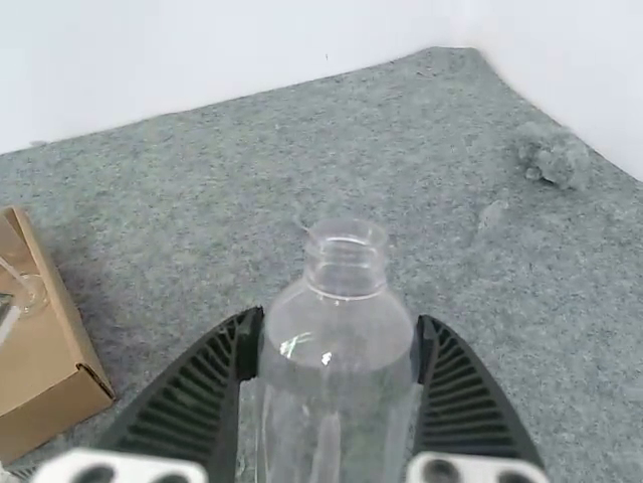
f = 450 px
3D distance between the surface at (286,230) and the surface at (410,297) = 11.9 cm.
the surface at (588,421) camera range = 28.6 cm.
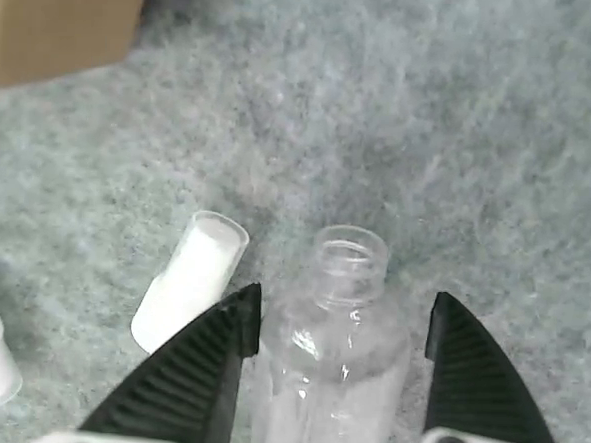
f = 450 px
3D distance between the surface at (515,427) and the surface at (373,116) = 8.2 cm.
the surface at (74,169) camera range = 13.5 cm.
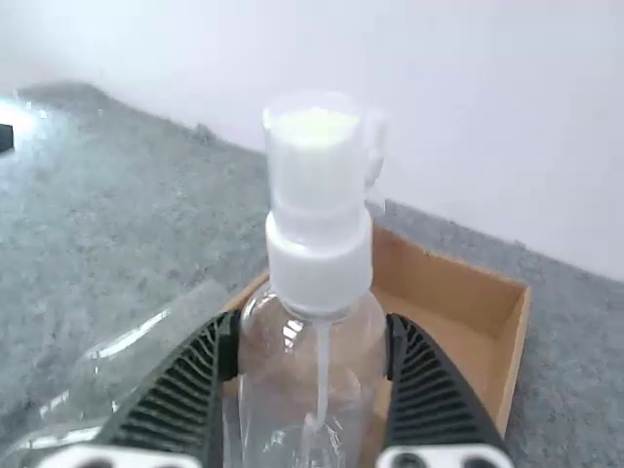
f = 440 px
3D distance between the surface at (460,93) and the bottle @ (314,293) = 39.6 cm.
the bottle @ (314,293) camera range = 9.1 cm.
